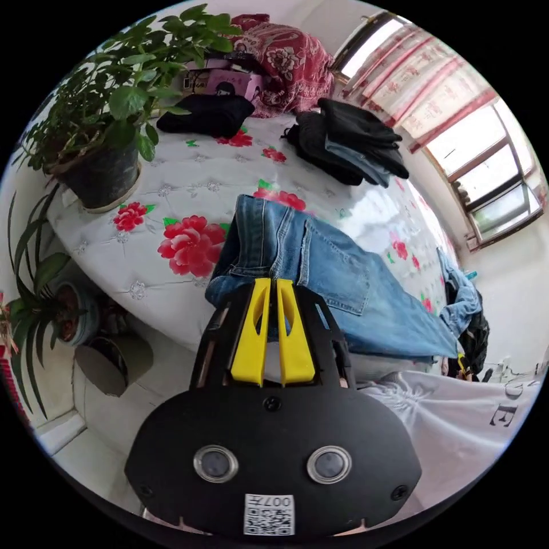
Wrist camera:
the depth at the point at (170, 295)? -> ~232 millimeters
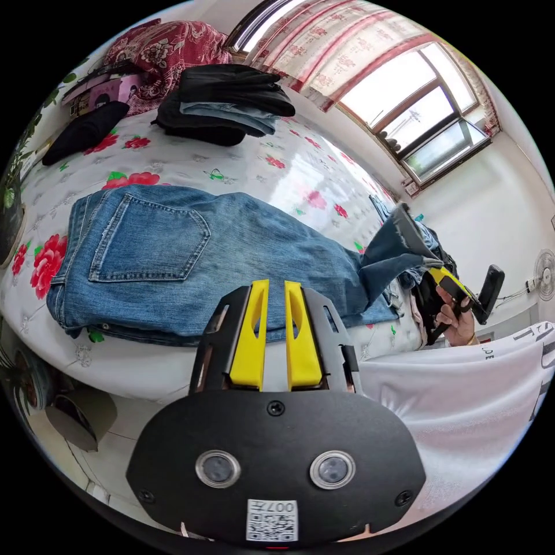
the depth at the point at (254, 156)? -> ~462 millimeters
